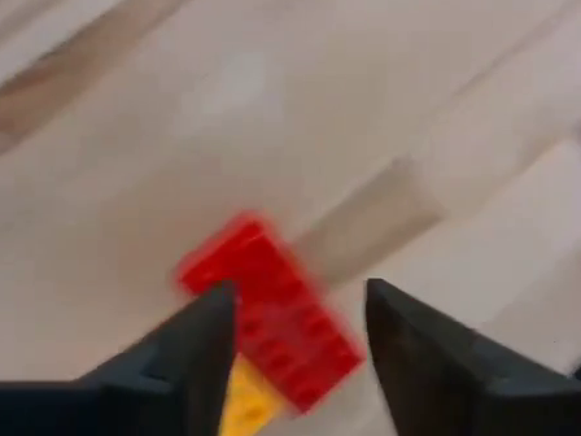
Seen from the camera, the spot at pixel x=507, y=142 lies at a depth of 17 centimetres.
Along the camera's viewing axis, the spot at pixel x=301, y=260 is 15 centimetres out.
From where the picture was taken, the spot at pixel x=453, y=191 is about 17 centimetres away.
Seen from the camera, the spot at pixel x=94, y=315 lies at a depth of 13 centimetres.
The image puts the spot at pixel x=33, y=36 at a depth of 12 centimetres.
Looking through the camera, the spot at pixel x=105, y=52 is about 13 centimetres away.
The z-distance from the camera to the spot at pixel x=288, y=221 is 15 centimetres.
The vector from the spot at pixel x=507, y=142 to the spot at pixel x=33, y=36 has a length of 17 centimetres.
